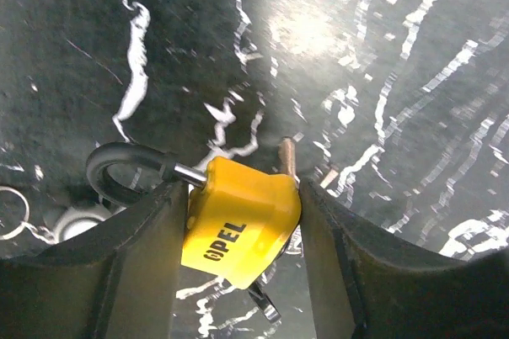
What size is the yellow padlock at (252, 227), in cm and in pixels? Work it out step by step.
Real size ≈ 3.9 cm
Edges: (190, 201), (287, 242)
Size in pixels = √((287 − 190)² + (242 − 201)²) = 105 px
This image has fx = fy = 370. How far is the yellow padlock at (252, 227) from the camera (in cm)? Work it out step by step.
Depth = focal length × real size ÷ size in pixels = 370 × 3.9 ÷ 105 = 13.7 cm
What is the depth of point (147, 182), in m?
0.173
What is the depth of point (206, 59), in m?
0.138
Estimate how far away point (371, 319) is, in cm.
6.2
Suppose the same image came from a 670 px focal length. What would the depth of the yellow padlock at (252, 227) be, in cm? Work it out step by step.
Depth = focal length × real size ÷ size in pixels = 670 × 3.9 ÷ 105 = 24.9 cm
